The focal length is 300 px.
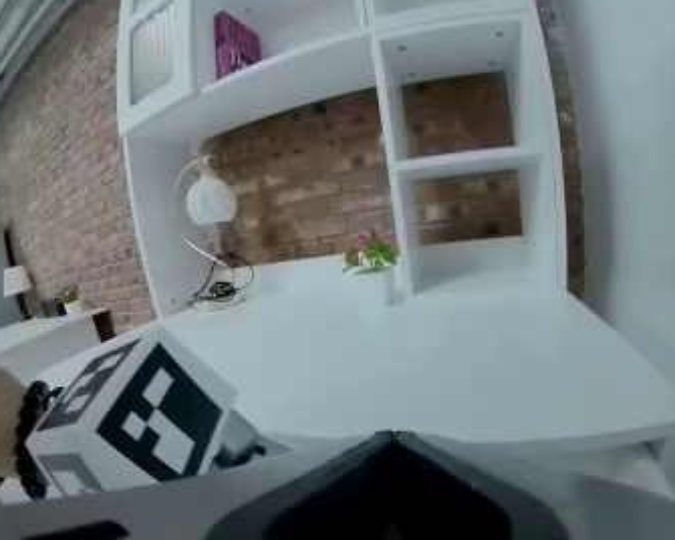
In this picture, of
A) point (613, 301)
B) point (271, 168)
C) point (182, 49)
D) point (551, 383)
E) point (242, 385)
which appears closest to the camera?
point (551, 383)

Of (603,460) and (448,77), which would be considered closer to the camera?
(603,460)

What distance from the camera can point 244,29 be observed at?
2.493ft

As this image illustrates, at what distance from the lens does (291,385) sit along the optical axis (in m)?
0.358

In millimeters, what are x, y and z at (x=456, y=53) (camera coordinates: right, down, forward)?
(232, -467, 543)

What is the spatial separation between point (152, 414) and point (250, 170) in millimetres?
995

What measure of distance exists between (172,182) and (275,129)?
36.0cm

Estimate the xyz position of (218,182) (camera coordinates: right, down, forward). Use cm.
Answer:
(-32.8, -24.0, 82.2)

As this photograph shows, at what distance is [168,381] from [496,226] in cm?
84.6

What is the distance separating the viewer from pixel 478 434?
20.9 cm

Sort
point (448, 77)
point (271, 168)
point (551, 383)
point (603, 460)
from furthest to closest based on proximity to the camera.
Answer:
1. point (271, 168)
2. point (448, 77)
3. point (551, 383)
4. point (603, 460)

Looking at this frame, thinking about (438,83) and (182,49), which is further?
(438,83)

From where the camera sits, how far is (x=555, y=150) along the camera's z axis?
42.3 cm

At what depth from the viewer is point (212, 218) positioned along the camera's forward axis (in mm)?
827

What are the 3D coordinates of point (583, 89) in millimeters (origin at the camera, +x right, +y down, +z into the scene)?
(587, -471, 550)

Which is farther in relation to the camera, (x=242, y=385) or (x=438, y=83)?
(x=438, y=83)

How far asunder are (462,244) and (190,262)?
32.73 inches

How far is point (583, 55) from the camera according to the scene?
50.6 centimetres

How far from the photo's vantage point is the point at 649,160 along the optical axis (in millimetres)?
351

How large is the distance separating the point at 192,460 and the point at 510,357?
1.079 feet

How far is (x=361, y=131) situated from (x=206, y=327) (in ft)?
2.206

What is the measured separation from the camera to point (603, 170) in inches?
20.86

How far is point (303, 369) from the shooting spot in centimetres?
39.4
